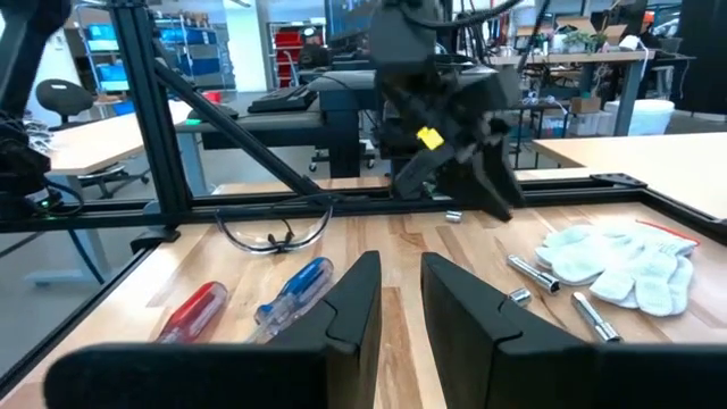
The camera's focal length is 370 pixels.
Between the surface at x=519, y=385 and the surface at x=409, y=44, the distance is 30.9 cm.
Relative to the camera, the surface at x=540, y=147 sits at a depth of 104.7 cm.
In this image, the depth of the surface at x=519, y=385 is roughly 5.1 cm.
